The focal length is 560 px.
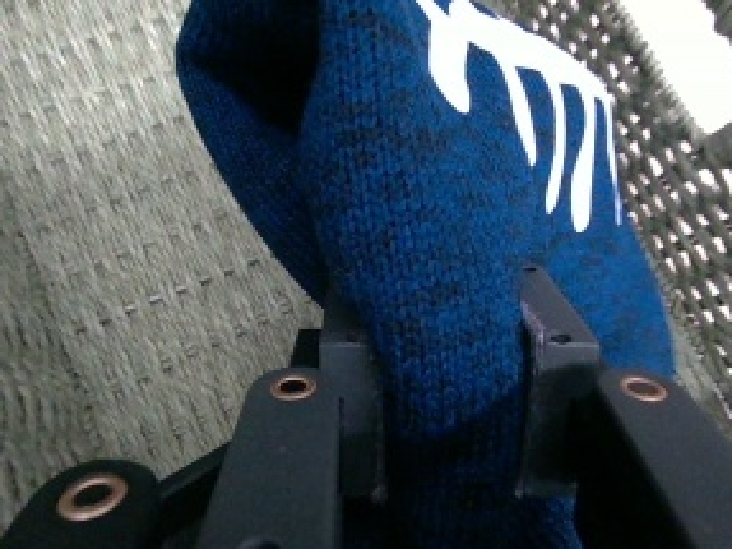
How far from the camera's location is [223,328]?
0.234 metres

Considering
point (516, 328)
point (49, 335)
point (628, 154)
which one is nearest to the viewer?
point (516, 328)

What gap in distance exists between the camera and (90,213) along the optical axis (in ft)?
0.789

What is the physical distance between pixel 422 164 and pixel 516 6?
0.237m

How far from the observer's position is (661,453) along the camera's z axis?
0.197 feet

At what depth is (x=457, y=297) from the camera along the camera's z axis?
0.259ft

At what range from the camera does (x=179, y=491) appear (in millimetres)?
69

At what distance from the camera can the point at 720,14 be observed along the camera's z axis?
17.1cm

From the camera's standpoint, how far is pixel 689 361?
0.822ft

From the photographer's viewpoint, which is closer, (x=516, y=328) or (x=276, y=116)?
(x=516, y=328)

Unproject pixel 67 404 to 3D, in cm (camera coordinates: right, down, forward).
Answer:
(-11.0, 4.8, 20.8)

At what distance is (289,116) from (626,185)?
0.194 metres

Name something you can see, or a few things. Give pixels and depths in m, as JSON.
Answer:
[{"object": "blue knit", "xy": [445, 266], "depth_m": 0.080}]

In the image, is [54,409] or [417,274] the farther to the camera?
[54,409]

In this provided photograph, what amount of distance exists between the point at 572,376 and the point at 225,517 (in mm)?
50

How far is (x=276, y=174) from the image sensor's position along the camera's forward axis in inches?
4.38

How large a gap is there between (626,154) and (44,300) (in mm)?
256

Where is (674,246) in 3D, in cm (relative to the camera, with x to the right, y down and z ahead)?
(13.7, -1.2, 24.0)
